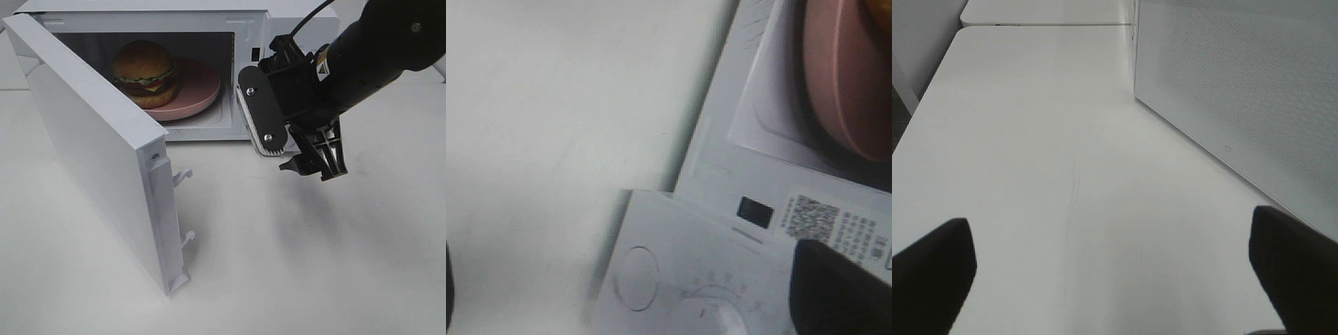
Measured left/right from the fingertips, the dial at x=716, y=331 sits 4.3cm right.
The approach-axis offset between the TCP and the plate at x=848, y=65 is 21.6cm.
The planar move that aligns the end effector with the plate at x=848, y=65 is 15.8cm right and 1.1cm up.
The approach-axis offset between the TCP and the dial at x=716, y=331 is 6.5cm.
